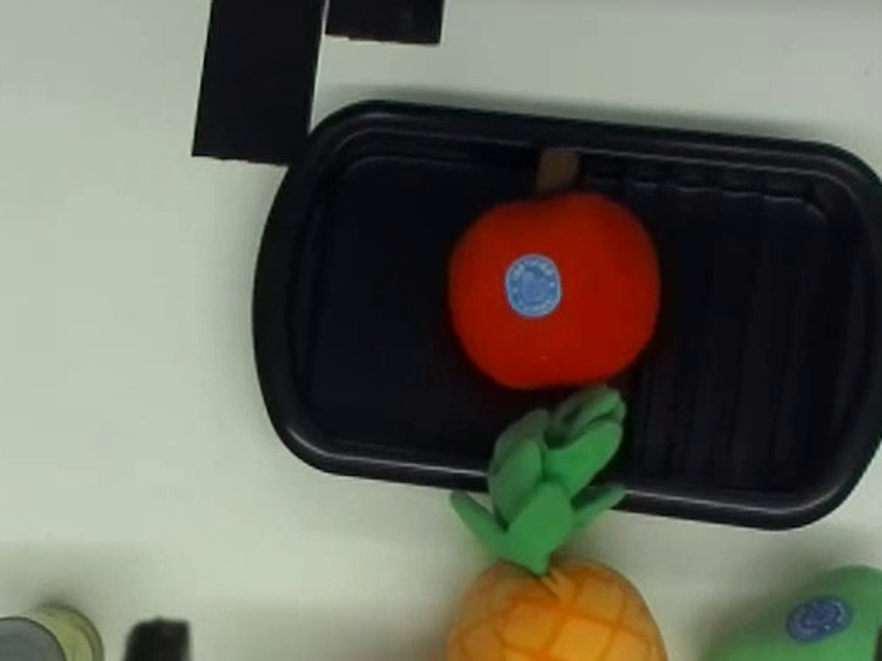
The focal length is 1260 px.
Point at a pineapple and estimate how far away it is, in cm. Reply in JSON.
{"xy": [554, 648], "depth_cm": 44.9}
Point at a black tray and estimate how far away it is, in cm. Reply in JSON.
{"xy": [759, 386], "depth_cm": 50.9}
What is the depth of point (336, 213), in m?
0.528
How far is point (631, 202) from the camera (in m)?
0.518
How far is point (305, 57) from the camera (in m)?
0.534
